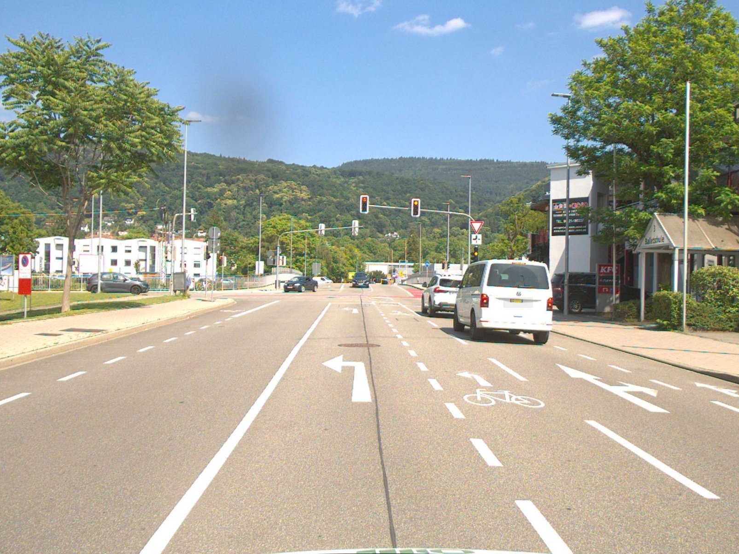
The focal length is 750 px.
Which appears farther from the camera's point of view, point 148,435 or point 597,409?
point 597,409

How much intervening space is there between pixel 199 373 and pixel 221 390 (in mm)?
1719

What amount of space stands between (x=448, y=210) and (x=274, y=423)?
3871cm

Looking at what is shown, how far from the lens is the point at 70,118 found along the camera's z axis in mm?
22416

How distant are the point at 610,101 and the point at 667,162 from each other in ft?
9.32

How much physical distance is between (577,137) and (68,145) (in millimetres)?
18160

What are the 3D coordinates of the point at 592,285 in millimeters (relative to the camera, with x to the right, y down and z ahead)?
(9903, 351, 32974)

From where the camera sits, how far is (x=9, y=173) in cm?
2518

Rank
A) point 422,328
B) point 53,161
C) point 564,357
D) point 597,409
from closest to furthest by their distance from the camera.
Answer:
point 597,409
point 564,357
point 422,328
point 53,161

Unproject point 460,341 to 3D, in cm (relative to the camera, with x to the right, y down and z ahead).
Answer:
(213, 144, 1741)

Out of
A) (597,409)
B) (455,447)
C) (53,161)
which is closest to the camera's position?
(455,447)

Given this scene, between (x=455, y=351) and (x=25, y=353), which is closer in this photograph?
(x=25, y=353)

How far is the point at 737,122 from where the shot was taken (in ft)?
92.5

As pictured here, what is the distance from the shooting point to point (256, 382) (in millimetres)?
10348

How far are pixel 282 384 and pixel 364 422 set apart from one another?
2.76 meters

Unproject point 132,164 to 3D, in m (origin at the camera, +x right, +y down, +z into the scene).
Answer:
(-7.93, -3.58, 24.98)

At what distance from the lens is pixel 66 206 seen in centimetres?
2510

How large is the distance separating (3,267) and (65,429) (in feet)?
112

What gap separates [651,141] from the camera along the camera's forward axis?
1018 inches

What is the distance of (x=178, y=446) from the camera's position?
6510 millimetres

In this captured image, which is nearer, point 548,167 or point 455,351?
point 455,351

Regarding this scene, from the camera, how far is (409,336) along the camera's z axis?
715 inches

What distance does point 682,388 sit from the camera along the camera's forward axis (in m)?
10.9
